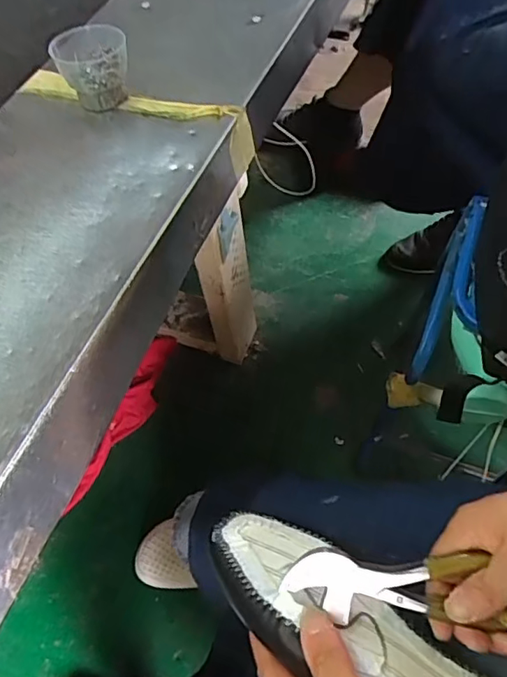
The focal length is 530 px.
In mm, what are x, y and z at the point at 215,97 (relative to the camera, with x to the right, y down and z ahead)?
(-43, -273, 606)

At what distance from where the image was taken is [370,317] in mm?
1145

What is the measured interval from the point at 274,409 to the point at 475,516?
73.6cm

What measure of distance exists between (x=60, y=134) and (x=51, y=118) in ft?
0.09

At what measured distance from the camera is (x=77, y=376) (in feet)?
1.10

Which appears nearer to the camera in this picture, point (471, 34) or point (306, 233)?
point (471, 34)

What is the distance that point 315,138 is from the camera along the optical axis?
51.18 inches

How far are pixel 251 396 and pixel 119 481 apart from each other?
0.997 ft

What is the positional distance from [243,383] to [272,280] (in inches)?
10.79

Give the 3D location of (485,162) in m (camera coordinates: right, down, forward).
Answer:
(0.402, -0.305, 0.925)

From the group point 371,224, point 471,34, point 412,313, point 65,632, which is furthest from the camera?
point 371,224

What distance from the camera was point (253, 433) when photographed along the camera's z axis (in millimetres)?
1061

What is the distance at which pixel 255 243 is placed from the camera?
132.1cm

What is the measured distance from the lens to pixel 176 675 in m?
0.84

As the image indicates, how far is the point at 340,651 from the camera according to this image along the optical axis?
0.32 meters

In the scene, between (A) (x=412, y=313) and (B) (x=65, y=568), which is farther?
(A) (x=412, y=313)

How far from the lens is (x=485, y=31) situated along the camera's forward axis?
31.07 inches

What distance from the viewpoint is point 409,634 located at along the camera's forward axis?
351mm

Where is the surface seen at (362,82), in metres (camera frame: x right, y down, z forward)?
(0.233, -0.544, 1.136)

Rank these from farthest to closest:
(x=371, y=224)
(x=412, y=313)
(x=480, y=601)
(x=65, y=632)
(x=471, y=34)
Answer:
(x=371, y=224), (x=412, y=313), (x=65, y=632), (x=471, y=34), (x=480, y=601)

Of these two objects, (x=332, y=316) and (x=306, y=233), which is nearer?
(x=332, y=316)

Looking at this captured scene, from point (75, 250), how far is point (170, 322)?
70.8 cm

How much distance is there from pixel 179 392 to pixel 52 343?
2.445 feet
